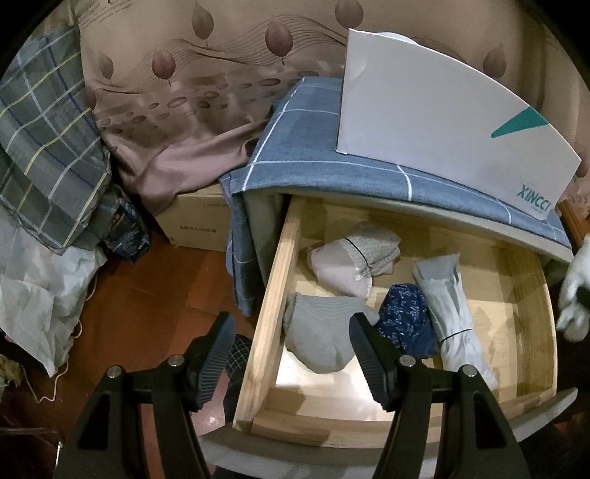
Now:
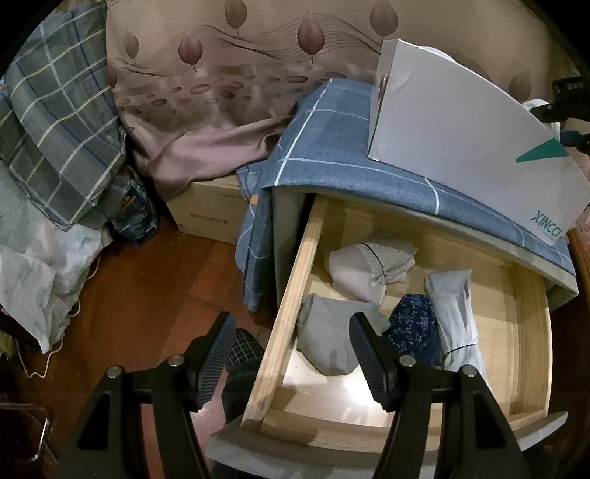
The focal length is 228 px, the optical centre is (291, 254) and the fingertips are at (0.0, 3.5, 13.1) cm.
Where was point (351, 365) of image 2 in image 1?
[340, 362]
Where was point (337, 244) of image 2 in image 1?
[320, 241]
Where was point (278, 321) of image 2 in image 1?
[261, 321]
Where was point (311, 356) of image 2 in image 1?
[300, 355]
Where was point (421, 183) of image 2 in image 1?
[392, 170]
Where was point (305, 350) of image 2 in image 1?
[294, 349]
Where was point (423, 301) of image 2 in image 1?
[412, 290]
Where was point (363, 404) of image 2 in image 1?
[354, 399]
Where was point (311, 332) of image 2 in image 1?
[297, 331]
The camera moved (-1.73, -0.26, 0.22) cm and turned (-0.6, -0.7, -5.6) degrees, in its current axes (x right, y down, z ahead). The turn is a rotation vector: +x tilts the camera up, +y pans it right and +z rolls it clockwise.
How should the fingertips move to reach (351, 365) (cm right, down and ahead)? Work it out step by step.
In image 1: (340, 362)
Lens distortion: too large to triangulate
Depth by eye ≈ 19.5 cm
Right of the camera ≈ 5.7 cm
Down from the camera ≈ 10.8 cm
Offset = (right, down, depth) − fingertips = (5.7, 10.8, 19.5) − (0.0, 3.5, 13.1) = (5.7, 7.3, 6.4) cm
If I closed now, would that point be between the fingertips? no
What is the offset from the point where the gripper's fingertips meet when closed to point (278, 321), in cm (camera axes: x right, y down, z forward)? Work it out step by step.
In image 1: (261, 321)
Lens distortion: too large to triangulate
Depth by eye ≈ 17.0 cm
Right of the camera ≈ -1.0 cm
Down from the camera ≈ 5.2 cm
Offset = (right, down, depth) − fingertips = (-1.0, 5.2, 17.0) − (0.0, 3.5, 13.1) = (-1.0, 1.7, 3.9) cm
If I closed now, would that point be between the fingertips? no
